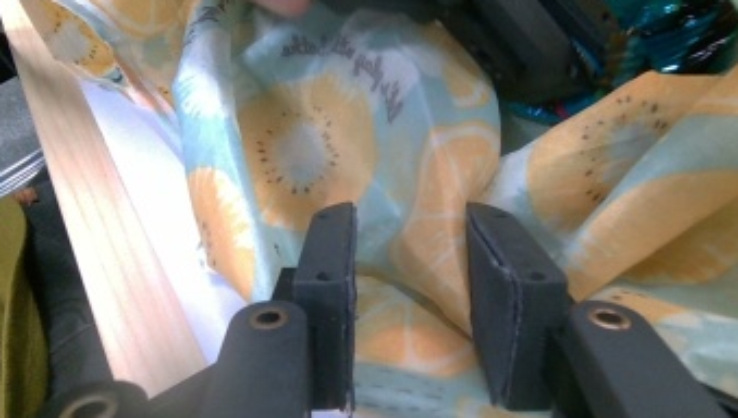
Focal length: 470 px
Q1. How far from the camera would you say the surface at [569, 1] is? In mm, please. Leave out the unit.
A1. 114

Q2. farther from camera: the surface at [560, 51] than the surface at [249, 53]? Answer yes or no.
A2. no

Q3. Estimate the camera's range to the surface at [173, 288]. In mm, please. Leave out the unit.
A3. 168

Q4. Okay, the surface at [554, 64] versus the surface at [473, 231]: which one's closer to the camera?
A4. surface at [473, 231]

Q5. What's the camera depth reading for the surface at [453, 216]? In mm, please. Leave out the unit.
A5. 98

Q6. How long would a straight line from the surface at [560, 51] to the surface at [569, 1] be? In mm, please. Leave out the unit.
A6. 11

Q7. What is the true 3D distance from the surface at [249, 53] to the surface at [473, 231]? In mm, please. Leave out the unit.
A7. 93

